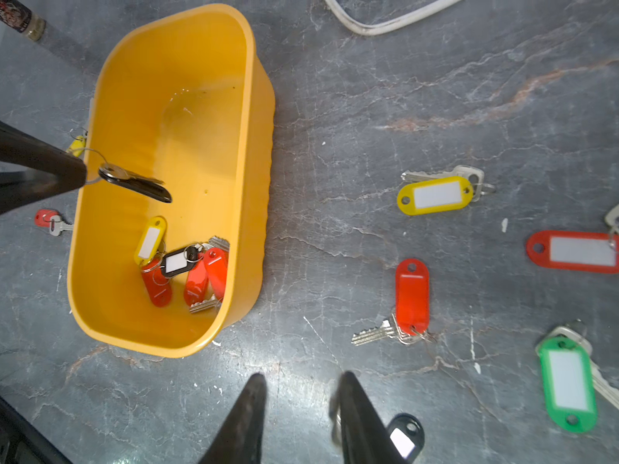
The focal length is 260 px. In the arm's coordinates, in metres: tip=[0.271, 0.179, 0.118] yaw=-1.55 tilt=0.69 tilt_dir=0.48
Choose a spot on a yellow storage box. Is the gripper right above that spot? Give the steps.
Yellow storage box: pixel (259, 132)
Spot straight below the gripper: (355, 322)
Gap right in the picture ≈ -0.061 m
Gap up in the picture ≈ 0.132 m
Picture right, in the arm's axes = (cos(yaw), sin(yaw)) = (cos(-1.55), sin(-1.55)) = (0.021, -1.000)
Picture up, in the arm's axes = (-sin(yaw), cos(yaw)) = (1.000, 0.021)
Move = gap right · picture right + gap up · picture up = -0.061 · (0.021, -1.000) + 0.132 · (1.000, 0.021) = (0.131, 0.064) m
Goal = tip + move = (0.271, 0.179) + (0.131, 0.064) = (0.402, 0.243) m
Distance to move = √(0.131² + 0.064²) = 0.146 m
Lined up (within 0.02 m)? 0.146 ≥ 0.02, so no
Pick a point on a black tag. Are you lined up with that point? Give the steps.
Black tag: pixel (405, 435)
Spot straight below the gripper: (355, 322)
Gap right in the picture ≈ 0.033 m
Gap up in the picture ≈ -0.068 m
Picture right, in the arm's axes = (cos(yaw), sin(yaw)) = (cos(-1.55), sin(-1.55)) = (0.021, -1.000)
Picture up, in the arm's axes = (-sin(yaw), cos(yaw)) = (1.000, 0.021)
Move = gap right · picture right + gap up · picture up = 0.033 · (0.021, -1.000) + (-0.068) · (1.000, 0.021) = (-0.067, -0.034) m
Goal = tip + move = (0.271, 0.179) + (-0.067, -0.034) = (0.204, 0.145) m
Distance to move = √((-0.067)² + (-0.034)²) = 0.075 m
Lined up (within 0.02 m)? 0.075 ≥ 0.02, so no
